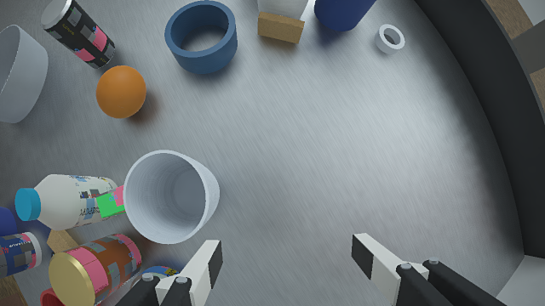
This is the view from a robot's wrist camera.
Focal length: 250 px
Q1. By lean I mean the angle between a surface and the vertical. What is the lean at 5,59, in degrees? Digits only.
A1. 4

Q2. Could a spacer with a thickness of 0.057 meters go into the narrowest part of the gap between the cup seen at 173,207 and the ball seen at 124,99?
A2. Yes.

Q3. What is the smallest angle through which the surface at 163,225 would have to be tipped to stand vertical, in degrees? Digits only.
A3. 2

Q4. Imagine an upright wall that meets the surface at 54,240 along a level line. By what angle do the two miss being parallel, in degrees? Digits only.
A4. 90

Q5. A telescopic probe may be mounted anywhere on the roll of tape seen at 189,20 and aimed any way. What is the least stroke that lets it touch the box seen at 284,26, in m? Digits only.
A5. 0.030

